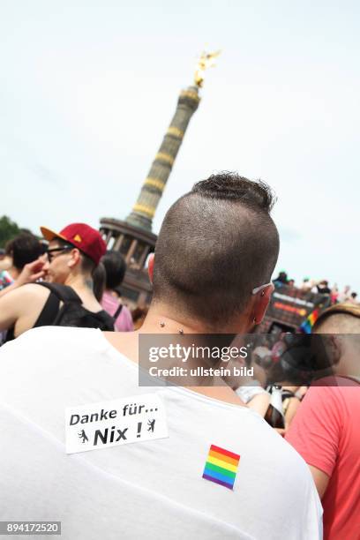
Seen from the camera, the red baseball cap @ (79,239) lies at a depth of 2.70 meters.
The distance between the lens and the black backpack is 2.43 meters.
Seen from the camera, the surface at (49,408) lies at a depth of 1.34 meters.
